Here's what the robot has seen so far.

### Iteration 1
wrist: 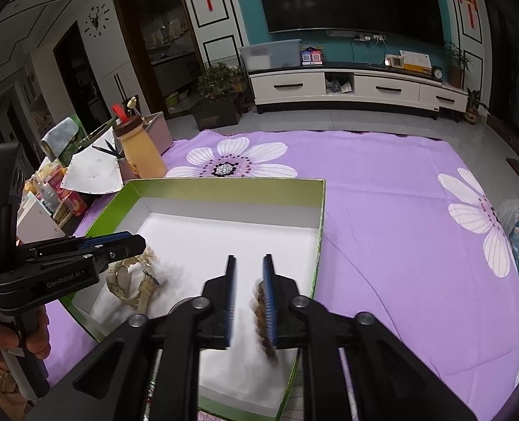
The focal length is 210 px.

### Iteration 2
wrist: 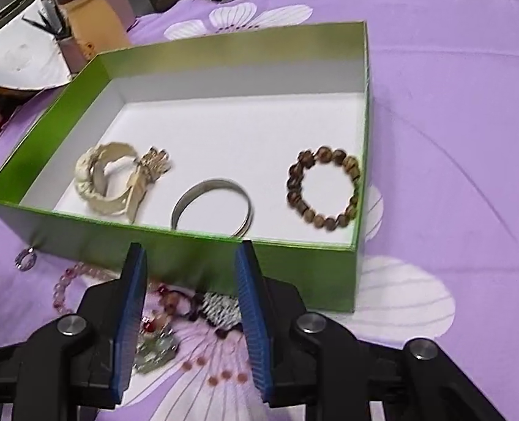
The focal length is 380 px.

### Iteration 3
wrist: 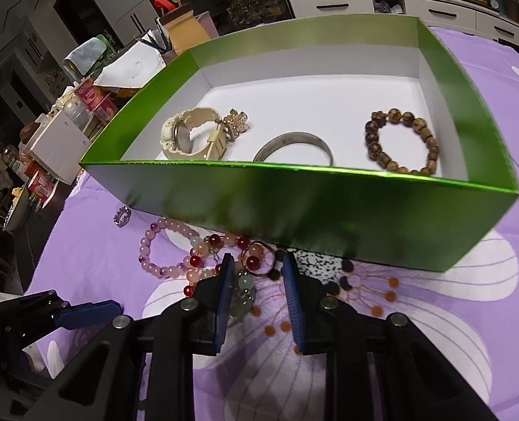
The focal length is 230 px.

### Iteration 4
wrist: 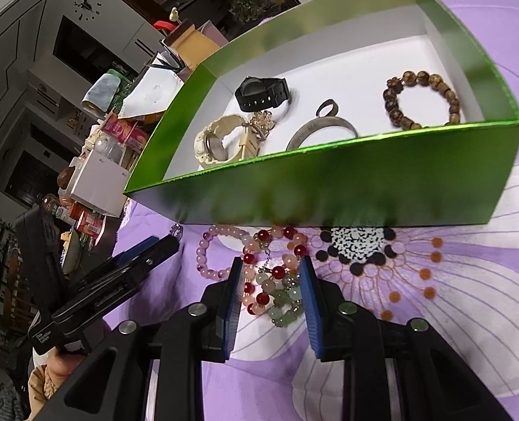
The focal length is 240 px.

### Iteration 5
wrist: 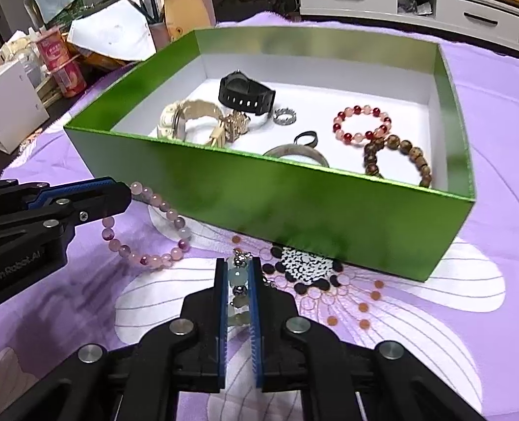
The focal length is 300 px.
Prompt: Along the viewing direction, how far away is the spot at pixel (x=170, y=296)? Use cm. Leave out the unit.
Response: 18.1

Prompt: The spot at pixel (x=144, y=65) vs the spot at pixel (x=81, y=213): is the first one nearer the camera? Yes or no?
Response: no

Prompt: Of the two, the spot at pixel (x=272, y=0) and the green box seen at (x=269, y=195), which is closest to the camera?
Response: green box seen at (x=269, y=195)

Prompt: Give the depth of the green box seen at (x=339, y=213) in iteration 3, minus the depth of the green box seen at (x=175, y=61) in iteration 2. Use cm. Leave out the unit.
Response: -25.7

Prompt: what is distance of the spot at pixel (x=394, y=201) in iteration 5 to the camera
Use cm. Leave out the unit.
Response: 12.5

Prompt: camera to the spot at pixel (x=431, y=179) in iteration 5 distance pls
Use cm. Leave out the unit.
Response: 20.3

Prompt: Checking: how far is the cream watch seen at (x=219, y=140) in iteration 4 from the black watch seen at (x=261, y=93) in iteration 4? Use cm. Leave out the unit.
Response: 6.8

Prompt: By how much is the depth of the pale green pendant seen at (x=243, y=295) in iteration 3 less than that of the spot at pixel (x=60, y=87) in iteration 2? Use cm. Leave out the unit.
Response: 35.0

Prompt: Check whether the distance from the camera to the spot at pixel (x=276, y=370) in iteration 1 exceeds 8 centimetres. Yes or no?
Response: yes

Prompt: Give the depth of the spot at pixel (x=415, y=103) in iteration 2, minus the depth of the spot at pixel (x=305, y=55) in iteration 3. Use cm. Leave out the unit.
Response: 9.6

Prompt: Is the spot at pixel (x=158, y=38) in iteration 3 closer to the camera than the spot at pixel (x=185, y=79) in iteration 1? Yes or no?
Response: yes

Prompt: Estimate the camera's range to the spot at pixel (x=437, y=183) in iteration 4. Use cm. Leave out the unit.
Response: 7.0

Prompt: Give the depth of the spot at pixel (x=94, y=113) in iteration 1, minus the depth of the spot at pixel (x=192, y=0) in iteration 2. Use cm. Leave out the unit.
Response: 217.5

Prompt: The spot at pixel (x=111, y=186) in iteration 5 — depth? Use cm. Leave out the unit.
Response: 15.9

